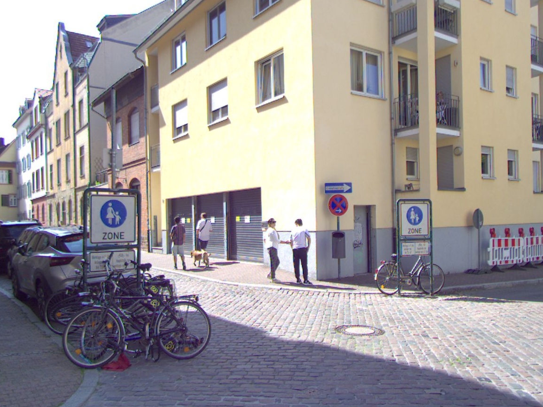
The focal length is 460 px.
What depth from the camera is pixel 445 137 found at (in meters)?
15.0

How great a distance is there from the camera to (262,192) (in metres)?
14.5

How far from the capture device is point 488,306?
336 inches

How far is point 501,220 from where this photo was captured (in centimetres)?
1601

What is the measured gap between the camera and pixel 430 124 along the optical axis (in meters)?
13.7

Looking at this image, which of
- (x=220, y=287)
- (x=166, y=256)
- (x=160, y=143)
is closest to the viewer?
(x=220, y=287)

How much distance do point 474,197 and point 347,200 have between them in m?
4.68

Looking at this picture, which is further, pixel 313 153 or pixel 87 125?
pixel 87 125

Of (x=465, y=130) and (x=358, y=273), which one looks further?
(x=465, y=130)

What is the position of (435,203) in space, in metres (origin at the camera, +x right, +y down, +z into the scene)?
(4.80, 0.02, 13.79)

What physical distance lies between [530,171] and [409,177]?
325 inches

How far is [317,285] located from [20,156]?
5432cm

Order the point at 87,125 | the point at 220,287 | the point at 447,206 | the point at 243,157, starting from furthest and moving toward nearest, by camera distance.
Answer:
the point at 87,125 > the point at 243,157 > the point at 447,206 > the point at 220,287

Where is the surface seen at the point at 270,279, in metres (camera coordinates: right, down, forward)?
(-0.03, 1.91, 12.05)

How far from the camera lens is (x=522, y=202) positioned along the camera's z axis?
1691 cm

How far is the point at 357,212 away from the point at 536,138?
339 inches

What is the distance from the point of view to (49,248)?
7.87 m

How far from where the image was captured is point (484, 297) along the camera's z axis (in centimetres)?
944

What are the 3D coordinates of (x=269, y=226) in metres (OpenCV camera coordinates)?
(-0.07, 0.59, 12.16)

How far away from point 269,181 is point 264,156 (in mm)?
811

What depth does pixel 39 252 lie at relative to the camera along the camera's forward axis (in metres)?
8.04

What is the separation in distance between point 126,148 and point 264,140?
42.0ft

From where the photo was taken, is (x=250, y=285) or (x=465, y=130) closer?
(x=250, y=285)
